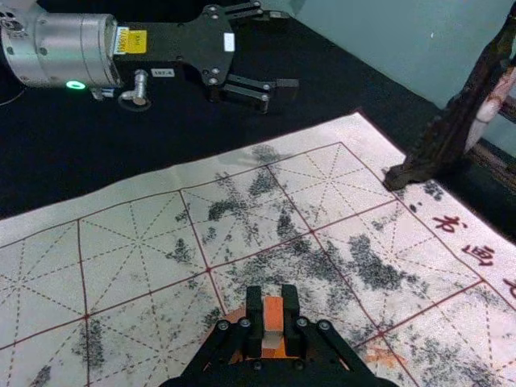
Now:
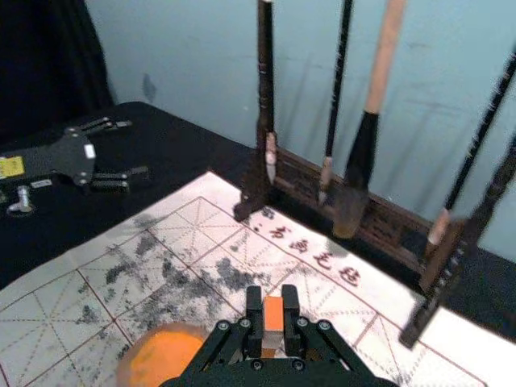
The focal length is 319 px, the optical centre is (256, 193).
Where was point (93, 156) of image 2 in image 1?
[231, 50]
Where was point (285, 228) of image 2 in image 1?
[457, 220]
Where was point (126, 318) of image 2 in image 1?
[223, 272]
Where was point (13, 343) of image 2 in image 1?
[100, 254]
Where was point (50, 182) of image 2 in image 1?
[173, 73]
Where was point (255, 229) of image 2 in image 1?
[412, 208]
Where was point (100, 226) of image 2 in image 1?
[214, 146]
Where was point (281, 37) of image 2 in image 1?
out of view
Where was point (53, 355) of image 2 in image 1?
[135, 286]
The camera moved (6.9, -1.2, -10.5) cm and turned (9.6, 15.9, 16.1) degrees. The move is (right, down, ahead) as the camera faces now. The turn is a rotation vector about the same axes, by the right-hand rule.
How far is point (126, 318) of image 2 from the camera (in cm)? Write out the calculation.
Match in image 1: (223, 272)
Lens distortion: small
Corrected for the turn = (223, 272) rotated by (-9.6, -15.9, -16.1) degrees = (160, 359)
Disparity in y = 359 - 318 = 41 px
Pixels from centre = 359 - 193 = 166 px
Depth = (focal length * move down - pixels from centre * move ahead) / disparity = (319 * (-1.2) - 166 * (-10.5)) / 41 = (-382.8 - (-1743)) / 41 = 1360.2 / 41 = 33.2 cm
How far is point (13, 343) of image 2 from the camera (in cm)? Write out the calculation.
Match in image 1: (100, 254)
Lens distortion: small
Corrected for the turn = (100, 254) rotated by (-9.6, -15.9, -16.1) degrees = (-6, 399)
Disparity in y = 399 - 343 = 56 px
Pixels from centre = 399 - 193 = 206 px
Depth = (focal length * move down - pixels from centre * move ahead) / disparity = (319 * (-1.2) - 206 * (-10.5)) / 56 = (-382.8 - (-2163)) / 56 = 1780.2 / 56 = 31.8 cm
